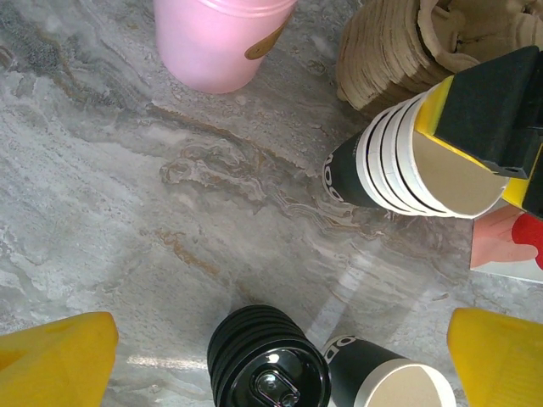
Query: When you look at this picture and think about how far things are from the camera, which would you say is nearer, point <165, 44> or point <441, 286>?
Result: Point <165, 44>
Query: Which is nearer to the camera, would you say: point <205, 228> or the lidless white paper cup @ <394, 386>?
Result: The lidless white paper cup @ <394, 386>
Query: Does point <276, 381> or point <153, 115> sit farther from the camera?
Result: Point <153, 115>
Query: What's the camera depth reading for point <163, 54>?
Result: 30.3 cm
Query: What distance separates point <163, 54> from point <441, 286>?
Result: 39.6 cm
Query: Report the depth value at point <481, 36>.
Result: 27.0 cm
